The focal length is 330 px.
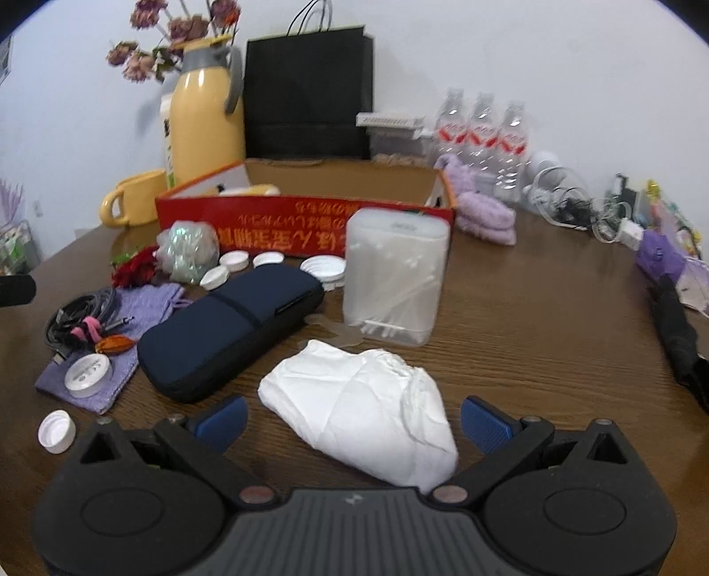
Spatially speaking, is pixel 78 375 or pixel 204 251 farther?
pixel 204 251

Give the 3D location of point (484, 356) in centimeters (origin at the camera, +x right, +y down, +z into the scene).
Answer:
(9.2, 2.6, 22.2)

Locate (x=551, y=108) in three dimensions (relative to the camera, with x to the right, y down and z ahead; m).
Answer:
(0.406, -0.438, 0.485)

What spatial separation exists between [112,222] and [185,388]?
1.390 ft

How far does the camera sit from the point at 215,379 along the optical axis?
0.181 m

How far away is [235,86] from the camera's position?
0.396 meters

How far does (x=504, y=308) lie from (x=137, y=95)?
41.90 inches

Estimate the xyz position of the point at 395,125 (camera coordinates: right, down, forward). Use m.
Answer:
(0.067, -0.316, 0.467)

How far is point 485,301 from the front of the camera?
0.283 meters

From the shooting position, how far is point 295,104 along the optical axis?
521 millimetres

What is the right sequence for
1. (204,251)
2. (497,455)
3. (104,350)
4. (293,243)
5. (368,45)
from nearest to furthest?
(497,455) → (104,350) → (204,251) → (293,243) → (368,45)

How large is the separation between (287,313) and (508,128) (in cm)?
58.8

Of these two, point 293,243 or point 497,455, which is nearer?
point 497,455

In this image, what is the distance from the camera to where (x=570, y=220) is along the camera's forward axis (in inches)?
21.30

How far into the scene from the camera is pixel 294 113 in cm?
53.3

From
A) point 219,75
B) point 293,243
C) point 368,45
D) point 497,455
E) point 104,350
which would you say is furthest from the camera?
point 368,45

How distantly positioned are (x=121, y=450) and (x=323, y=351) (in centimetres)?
15.1

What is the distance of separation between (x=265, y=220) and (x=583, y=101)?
2.257 ft

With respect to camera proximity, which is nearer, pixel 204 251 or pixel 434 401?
pixel 434 401

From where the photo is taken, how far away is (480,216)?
38.5 centimetres

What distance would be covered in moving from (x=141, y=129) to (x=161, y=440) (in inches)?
40.76

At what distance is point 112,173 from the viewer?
794mm

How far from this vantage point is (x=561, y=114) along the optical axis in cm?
48.5
